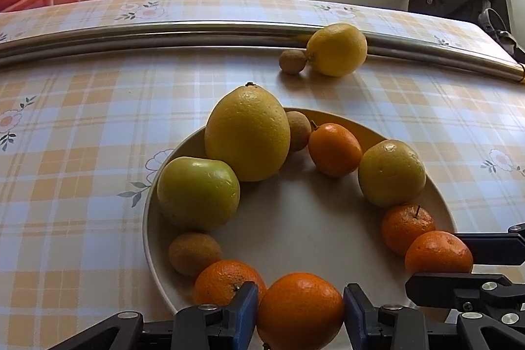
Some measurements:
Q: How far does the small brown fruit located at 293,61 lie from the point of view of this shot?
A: Roughly 0.334 m.
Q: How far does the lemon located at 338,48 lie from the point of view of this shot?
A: Roughly 0.325 m.
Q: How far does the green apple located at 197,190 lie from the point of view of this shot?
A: Roughly 0.191 m.
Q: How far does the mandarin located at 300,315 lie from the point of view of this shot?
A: Roughly 0.128 m.
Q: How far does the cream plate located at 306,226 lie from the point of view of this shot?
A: Roughly 0.241 m.
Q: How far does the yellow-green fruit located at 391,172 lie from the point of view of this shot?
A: Roughly 0.233 m.
